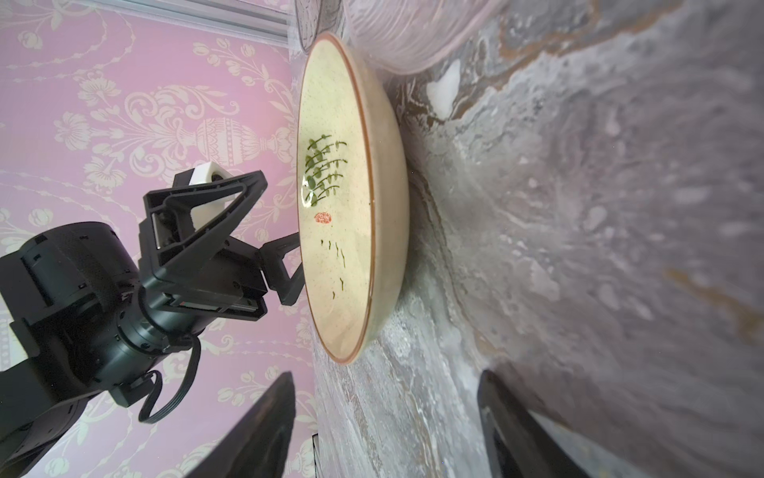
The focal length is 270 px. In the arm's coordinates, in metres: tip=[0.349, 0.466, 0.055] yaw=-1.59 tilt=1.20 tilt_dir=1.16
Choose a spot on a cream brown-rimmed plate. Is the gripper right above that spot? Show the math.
Cream brown-rimmed plate: at (351, 163)
Going straight down, the gripper lands at: (461, 362)
Offset right in the picture: about -0.102 m
Offset up in the picture: about 0.086 m
Picture right, in the arm's axes = (cos(yaw), sin(yaw)) = (cos(-1.59), sin(-1.59)) = (-0.019, -1.000)
Picture up, in the arm's axes = (-sin(yaw), cos(yaw)) = (1.000, -0.019)
Move = offset right * picture right + offset up * picture up = -0.102 * (-0.019, -1.000) + 0.086 * (1.000, -0.019) = (0.088, 0.100) m
Target = tip + move = (0.349, 0.466) + (0.088, 0.100) = (0.437, 0.566) m
Length of the move = sqrt(0.088^2 + 0.100^2) = 0.133 m
Lined up (within 0.02 m)? 0.133 >= 0.02, so no
